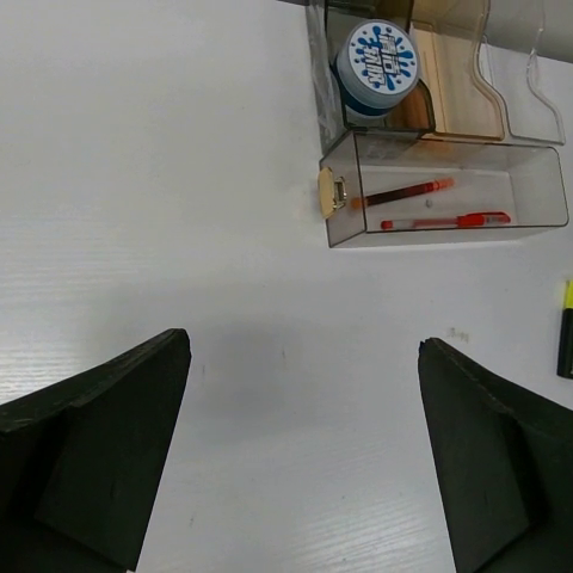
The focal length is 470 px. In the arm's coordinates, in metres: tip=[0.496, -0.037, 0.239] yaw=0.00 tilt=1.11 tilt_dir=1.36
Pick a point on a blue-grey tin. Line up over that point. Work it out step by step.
Blue-grey tin: at (381, 61)
Where the gripper would land: (196, 363)
Error right in the picture: about 0.113 m
Error up in the picture: about 0.231 m
Picture right, in the arm's axes = (cos(yaw), sin(yaw)) = (cos(0.00), sin(0.00)) = (1.000, 0.000)
Picture up, in the arm's axes = (-sin(yaw), cos(yaw)) = (0.000, 1.000)
Move = error right * picture right + error up * picture up = 0.113 * (1.000, 0.000) + 0.231 * (0.000, 1.000) = (0.113, 0.231) m
Target = tip + move = (0.496, -0.037) + (0.113, 0.231) = (0.609, 0.194) m
Length of the move = sqrt(0.113^2 + 0.231^2) = 0.257 m
Already lined up (within 0.02 m)? 0.257 >= 0.02, so no
